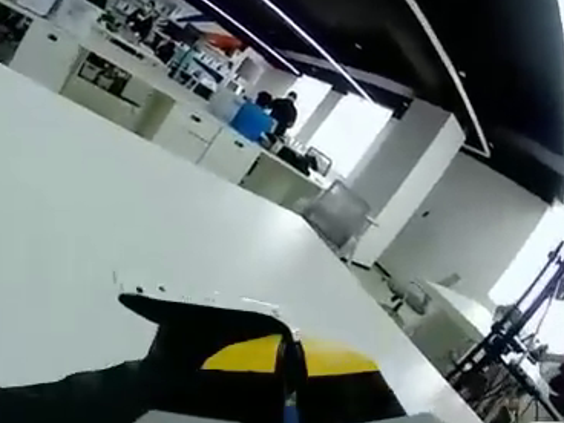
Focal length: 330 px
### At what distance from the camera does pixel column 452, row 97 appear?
141.2 inches

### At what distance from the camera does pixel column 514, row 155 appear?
146.4 inches

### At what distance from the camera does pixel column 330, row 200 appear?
115.0 inches

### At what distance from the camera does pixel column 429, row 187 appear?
167.6 inches

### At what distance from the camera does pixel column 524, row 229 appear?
144.7 inches

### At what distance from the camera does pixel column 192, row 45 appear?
179.3 inches

